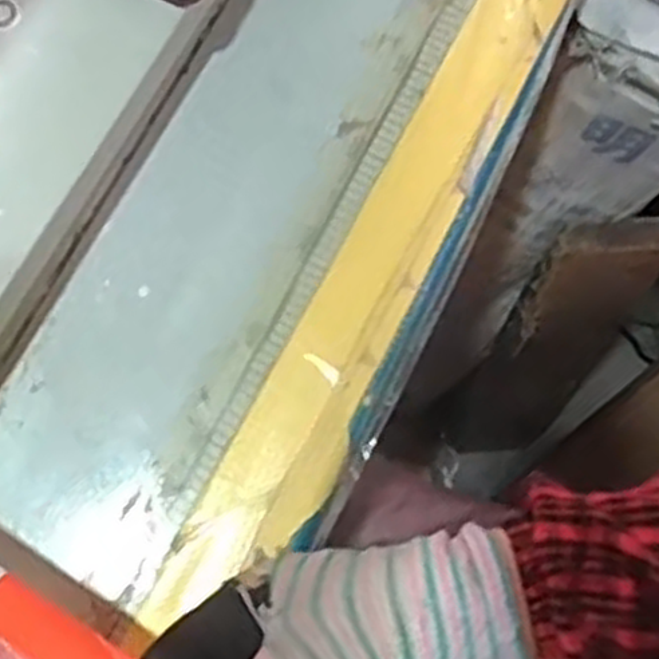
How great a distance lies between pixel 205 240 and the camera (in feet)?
1.420

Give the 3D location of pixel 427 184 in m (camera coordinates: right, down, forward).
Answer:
(0.046, -0.068, 0.442)

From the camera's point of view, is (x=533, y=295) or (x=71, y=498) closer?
(x=71, y=498)

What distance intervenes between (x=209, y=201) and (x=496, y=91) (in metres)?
0.146

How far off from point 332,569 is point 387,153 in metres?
0.202

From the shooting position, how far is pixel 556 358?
35.93 inches

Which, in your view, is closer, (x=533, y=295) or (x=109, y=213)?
(x=109, y=213)

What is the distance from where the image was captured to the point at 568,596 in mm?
316

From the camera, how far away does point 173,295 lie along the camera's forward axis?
42.6 cm

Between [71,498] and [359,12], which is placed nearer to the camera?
[71,498]

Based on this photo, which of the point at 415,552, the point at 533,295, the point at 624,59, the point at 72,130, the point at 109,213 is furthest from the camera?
the point at 533,295

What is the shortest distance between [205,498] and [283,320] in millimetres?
84

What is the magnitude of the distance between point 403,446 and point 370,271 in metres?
0.759

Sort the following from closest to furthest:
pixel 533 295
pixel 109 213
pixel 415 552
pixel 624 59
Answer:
1. pixel 415 552
2. pixel 109 213
3. pixel 624 59
4. pixel 533 295

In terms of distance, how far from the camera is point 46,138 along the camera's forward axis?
381 millimetres

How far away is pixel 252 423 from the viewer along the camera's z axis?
0.417 meters

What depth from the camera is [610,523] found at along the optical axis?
0.324 m

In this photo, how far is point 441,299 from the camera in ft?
1.465

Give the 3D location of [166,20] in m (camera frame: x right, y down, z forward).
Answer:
(-0.070, -0.132, 0.397)

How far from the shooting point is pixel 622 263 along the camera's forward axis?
672 millimetres

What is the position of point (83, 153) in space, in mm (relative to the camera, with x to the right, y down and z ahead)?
(-100, -71, 380)

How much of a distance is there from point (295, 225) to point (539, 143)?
25.8 centimetres

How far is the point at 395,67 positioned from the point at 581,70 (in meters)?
0.155
